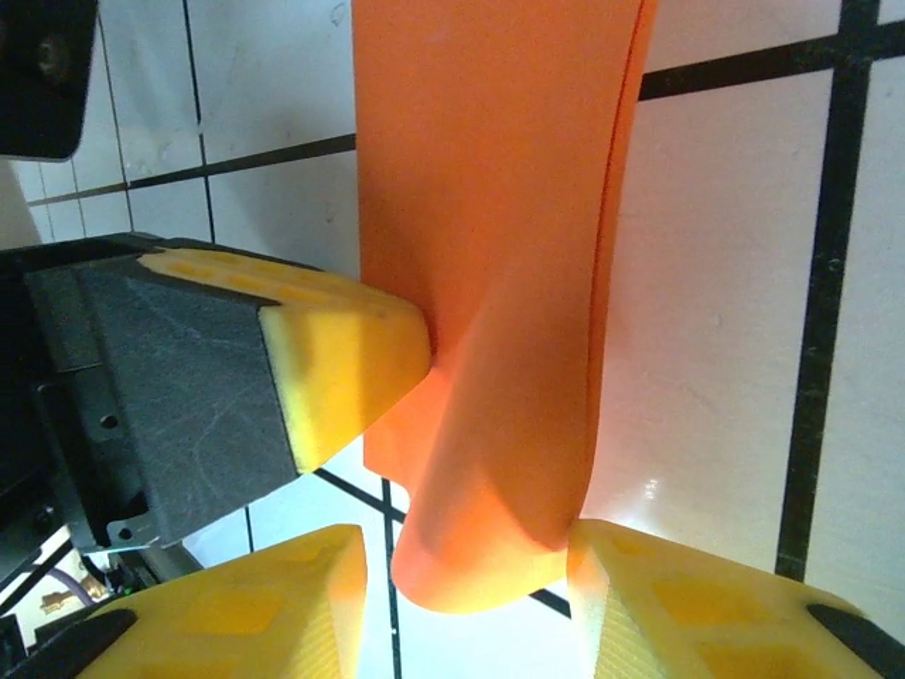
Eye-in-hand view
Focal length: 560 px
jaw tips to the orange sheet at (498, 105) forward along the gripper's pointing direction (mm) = 48
